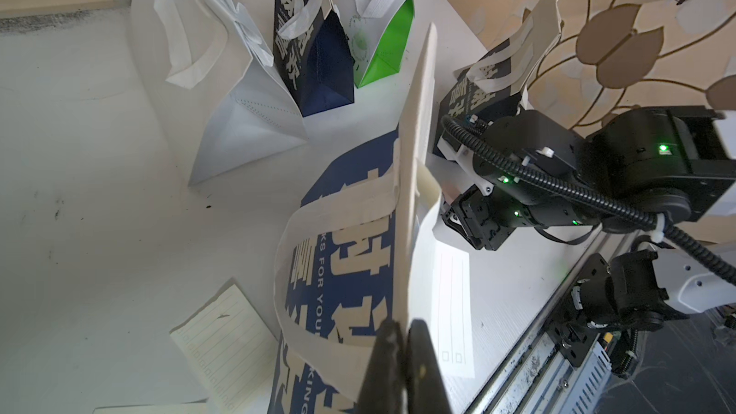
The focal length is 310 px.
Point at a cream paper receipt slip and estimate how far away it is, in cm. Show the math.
Position in the image: (225, 339)
Opposite edges: (202, 308), (262, 396)
Size in pixels = sqrt((262 - 202)^2 + (396 - 308)^2) = 107 px
Physical size: about 10.6 cm
Distance from the camera = focal length * physical size / size in pixels = 310 * 10.6 / 107 = 30.7 cm
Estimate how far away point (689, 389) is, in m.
0.508
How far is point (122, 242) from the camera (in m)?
0.332
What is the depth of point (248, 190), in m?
0.403
